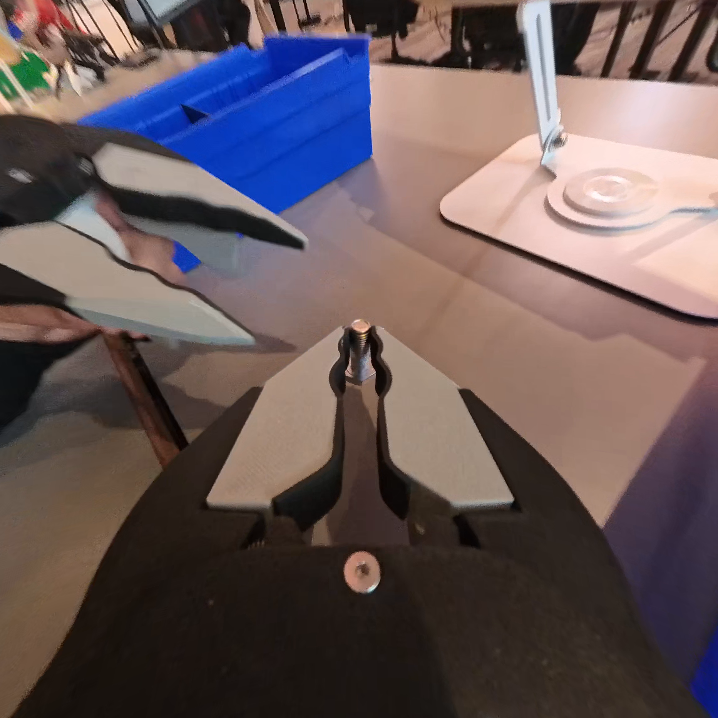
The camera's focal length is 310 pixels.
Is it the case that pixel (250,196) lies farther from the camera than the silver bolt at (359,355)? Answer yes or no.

yes

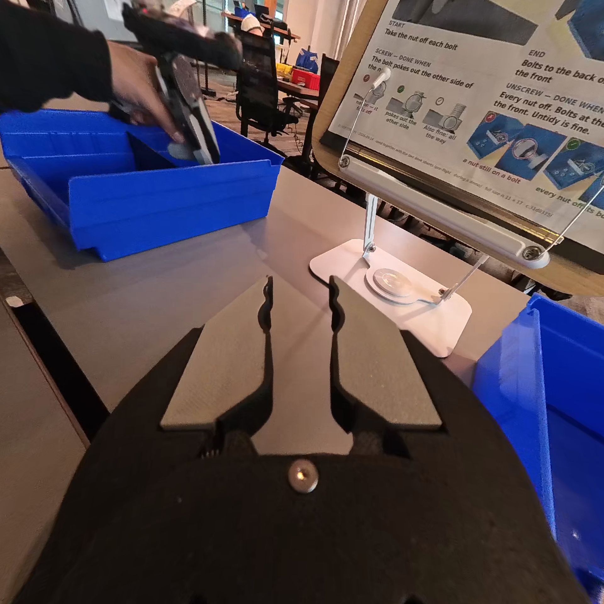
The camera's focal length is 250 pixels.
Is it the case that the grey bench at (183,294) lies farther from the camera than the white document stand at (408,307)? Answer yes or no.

no

